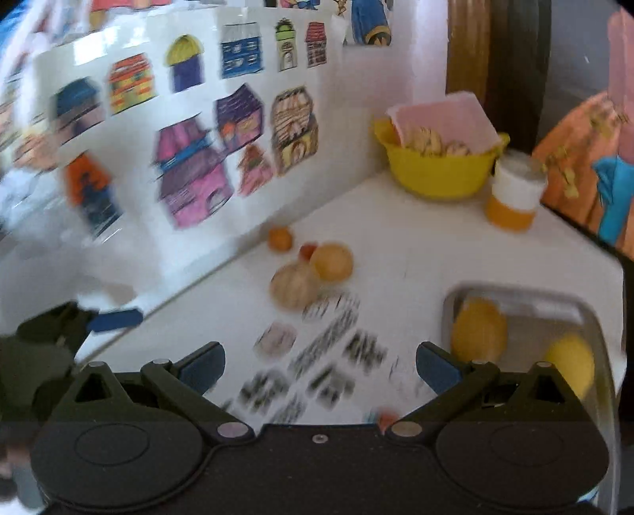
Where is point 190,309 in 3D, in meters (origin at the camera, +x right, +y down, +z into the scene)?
(-0.148, 0.041, 0.316)

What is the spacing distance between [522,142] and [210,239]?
2.375 ft

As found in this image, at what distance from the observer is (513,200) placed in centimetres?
34.2

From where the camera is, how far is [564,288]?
0.975ft

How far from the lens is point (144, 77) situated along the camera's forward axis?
0.590 feet

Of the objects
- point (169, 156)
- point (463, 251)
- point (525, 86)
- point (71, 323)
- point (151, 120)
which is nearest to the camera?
point (71, 323)

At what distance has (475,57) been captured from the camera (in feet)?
1.170

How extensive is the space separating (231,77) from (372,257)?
0.261 m

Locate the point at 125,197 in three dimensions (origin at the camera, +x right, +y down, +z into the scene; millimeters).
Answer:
(-184, -71, 231)

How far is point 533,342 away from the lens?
9.79 inches

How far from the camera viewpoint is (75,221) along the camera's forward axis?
0.660ft

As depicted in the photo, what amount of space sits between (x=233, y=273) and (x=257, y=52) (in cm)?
25.9

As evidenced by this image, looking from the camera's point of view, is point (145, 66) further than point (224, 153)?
No

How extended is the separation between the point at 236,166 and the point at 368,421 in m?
0.279

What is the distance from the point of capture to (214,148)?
0.268 metres

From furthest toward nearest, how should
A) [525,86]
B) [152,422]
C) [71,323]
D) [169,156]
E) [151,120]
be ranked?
[525,86] > [169,156] > [151,120] > [71,323] > [152,422]

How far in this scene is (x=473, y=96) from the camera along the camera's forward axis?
0.369 metres

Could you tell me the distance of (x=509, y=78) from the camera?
474mm

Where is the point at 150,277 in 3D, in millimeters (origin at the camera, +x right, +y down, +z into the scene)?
(-179, 4, 278)

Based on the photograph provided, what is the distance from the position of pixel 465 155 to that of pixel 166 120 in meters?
0.363

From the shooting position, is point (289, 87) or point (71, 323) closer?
point (71, 323)

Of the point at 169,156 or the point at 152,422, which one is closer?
the point at 152,422

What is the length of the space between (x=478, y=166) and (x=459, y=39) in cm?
25.7
